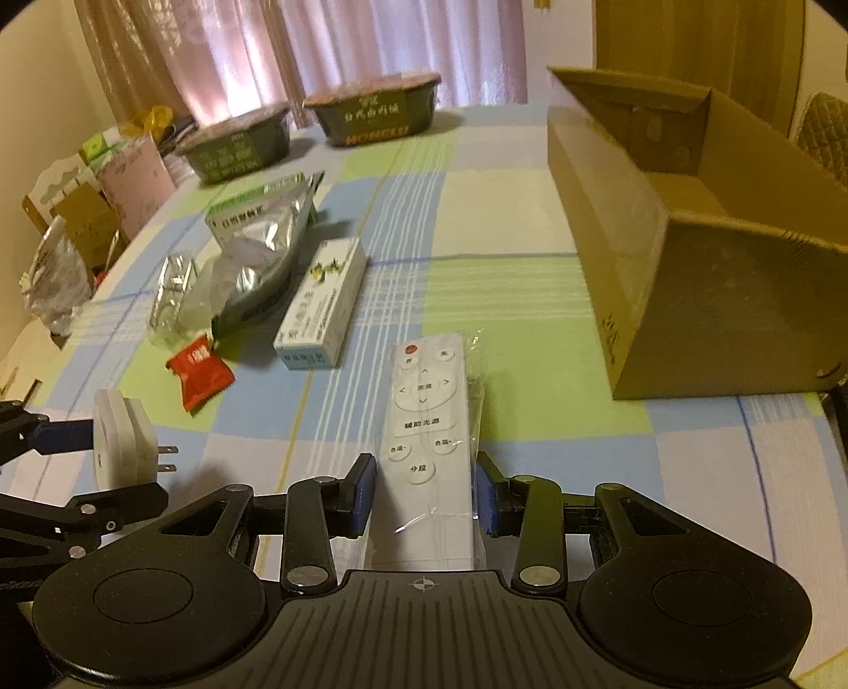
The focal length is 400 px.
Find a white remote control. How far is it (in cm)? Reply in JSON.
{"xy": [422, 520], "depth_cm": 12.0}
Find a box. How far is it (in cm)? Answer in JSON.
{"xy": [313, 328], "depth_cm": 26.6}
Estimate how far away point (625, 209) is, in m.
0.175
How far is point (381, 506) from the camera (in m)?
0.127
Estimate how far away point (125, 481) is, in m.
0.143
